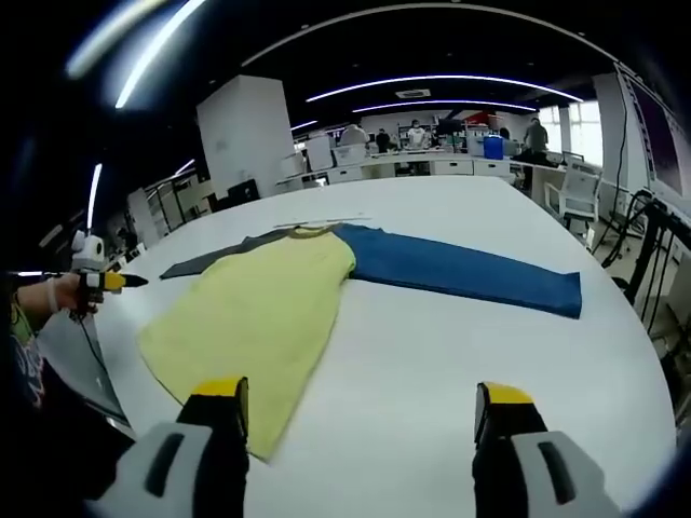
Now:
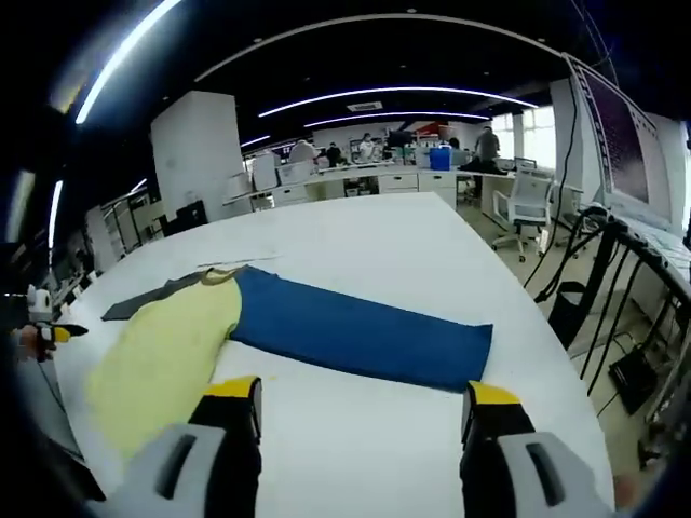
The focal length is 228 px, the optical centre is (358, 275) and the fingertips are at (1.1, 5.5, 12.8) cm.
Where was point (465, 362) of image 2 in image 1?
[565, 297]
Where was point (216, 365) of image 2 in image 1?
[340, 298]
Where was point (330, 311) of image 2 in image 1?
[445, 256]
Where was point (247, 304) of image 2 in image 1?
[359, 251]
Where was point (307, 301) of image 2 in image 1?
[419, 248]
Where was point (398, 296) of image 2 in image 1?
[494, 250]
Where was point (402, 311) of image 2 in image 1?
[503, 258]
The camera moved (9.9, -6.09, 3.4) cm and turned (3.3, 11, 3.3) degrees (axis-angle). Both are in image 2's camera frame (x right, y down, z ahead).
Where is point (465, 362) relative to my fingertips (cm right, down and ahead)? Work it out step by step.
Match in image 1: (565, 297)
Lens distortion: too large to triangulate
Estimated depth: about 19.0 cm
Right of the camera: about 10.2 cm
Down from the camera: about 8.3 cm
Offset = (right, down, depth) - fingertips = (10.2, 8.3, 19.0) - (1.1, 5.5, 12.8) = (9.1, 2.8, 6.2) cm
Between the fingers? no
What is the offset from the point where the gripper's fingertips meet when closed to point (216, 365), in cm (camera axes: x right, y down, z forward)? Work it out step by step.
Match in image 1: (340, 298)
Lens distortion: too large to triangulate
Estimated depth: about 21.8 cm
Right of the camera: about -16.9 cm
Down from the camera: about 10.7 cm
Offset = (right, down, depth) - fingertips = (-16.9, 10.7, 21.8) - (1.1, 5.5, 12.8) = (-18.0, 5.2, 9.0) cm
Between the fingers? no
